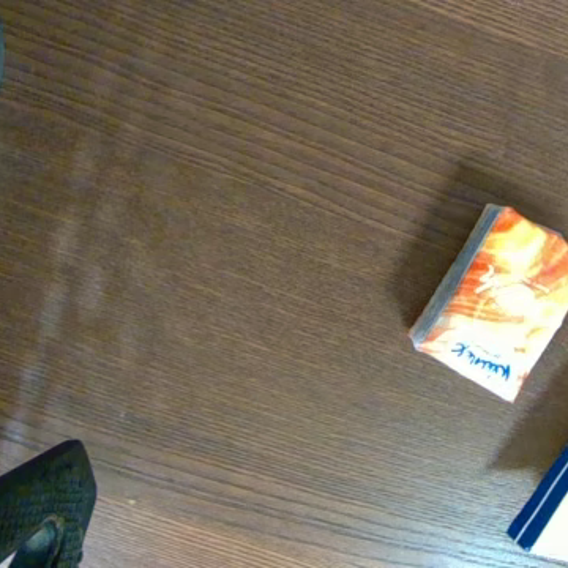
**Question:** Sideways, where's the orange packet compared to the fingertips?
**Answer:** 6.2 centimetres to the right.

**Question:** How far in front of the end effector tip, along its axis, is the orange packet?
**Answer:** 12.2 centimetres.

